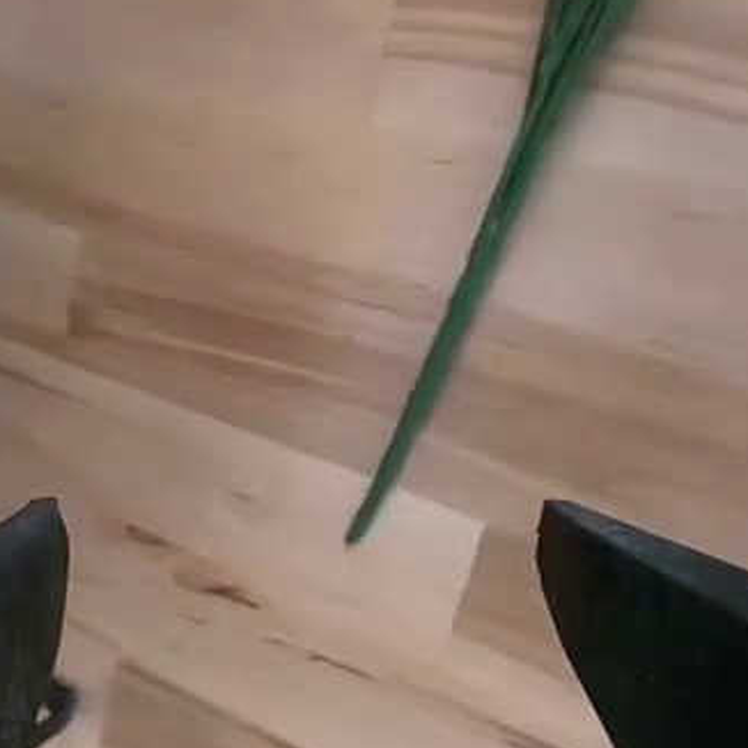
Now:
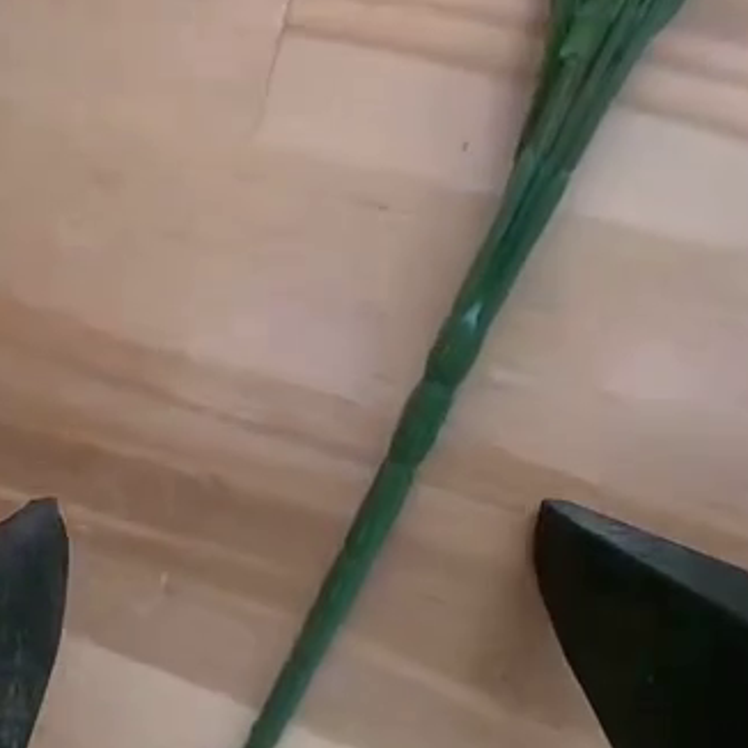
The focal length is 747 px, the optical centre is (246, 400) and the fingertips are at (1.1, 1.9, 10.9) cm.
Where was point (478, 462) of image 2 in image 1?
[502, 321]
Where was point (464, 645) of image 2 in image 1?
[493, 435]
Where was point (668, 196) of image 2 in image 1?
[624, 144]
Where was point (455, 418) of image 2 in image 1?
[487, 294]
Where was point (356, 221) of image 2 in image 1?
[430, 172]
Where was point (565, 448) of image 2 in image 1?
[557, 310]
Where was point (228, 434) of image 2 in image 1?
[354, 310]
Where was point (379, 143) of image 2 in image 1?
[443, 123]
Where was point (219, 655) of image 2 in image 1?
[348, 445]
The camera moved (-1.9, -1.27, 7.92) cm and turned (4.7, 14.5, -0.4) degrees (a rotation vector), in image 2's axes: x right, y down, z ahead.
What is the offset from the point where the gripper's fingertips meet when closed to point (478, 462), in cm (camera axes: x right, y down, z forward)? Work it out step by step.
In image 1: (502, 321)
Lens distortion: small
Corrected for the turn = (502, 321) rotated by (-4.7, -14.5, 0.4) degrees = (303, 386)
Shift in x = 303 - 478 = -175 px
Pixels from centre = 303 - 246 = 57 px
Depth = (focal length * move right - pixels from centre * move ahead) / shift = (747 * (-1.9) - 57 * 7.92) / (-175) = (-1419.3 - 451.44) / (-175) = -1870.74 / (-175) = 10.7 cm
Right of the camera = (x - centre x) * depth / focal length = (478 - 246) * 10.7 / 747 = 3.3 cm
Down from the camera = (y - centre y) * depth / focal length = (462 - 400) * 10.7 / 747 = 0.9 cm
From the fingertips = (right, down, depth) - fingertips = (3.3, 0.9, 10.7) - (1.1, 1.9, 10.9) = (2.2, -1.0, -0.2) cm
Between the fingers? maybe
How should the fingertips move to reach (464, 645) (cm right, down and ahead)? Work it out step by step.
In image 1: (493, 435)
Lens distortion: small
Corrected for the turn = (493, 435) rotated by (-4.7, -14.5, 0.4) degrees = (296, 495)
Shift in x = 296 - 464 = -168 px
Pixels from centre = 296 - 246 = 50 px
Depth = (focal length * move right - pixels from centre * move ahead) / shift = (747 * (-1.9) - 50 * 7.92) / (-168) = (-1419.3 - 396) / (-168) = -1815.3 / (-168) = 10.8 cm
Right of the camera = (x - centre x) * depth / focal length = (464 - 246) * 10.8 / 747 = 3.2 cm
Down from the camera = (y - centre y) * depth / focal length = (645 - 400) * 10.8 / 747 = 3.5 cm
From the fingertips = (right, down, depth) - fingertips = (3.2, 3.5, 10.8) - (1.1, 1.9, 10.9) = (2.1, 1.6, -0.1) cm
Between the fingers? maybe
